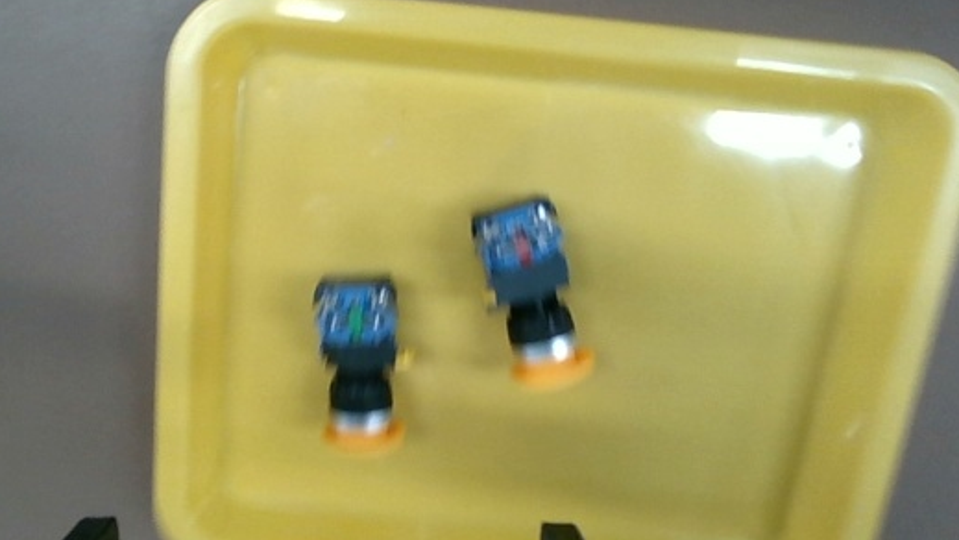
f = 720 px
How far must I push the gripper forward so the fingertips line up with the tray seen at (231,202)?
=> That'd be 17.1 cm.
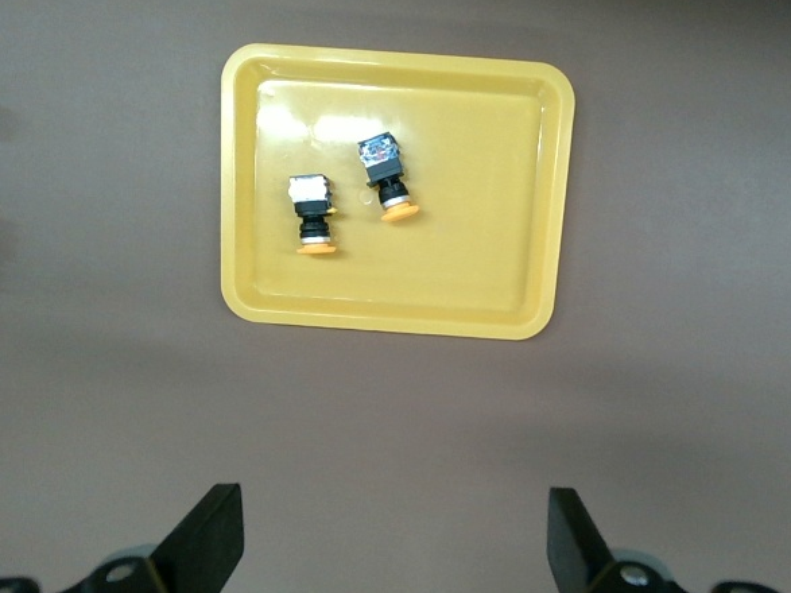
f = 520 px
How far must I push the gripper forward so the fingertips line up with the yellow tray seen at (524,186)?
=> That'd be 38.2 cm.
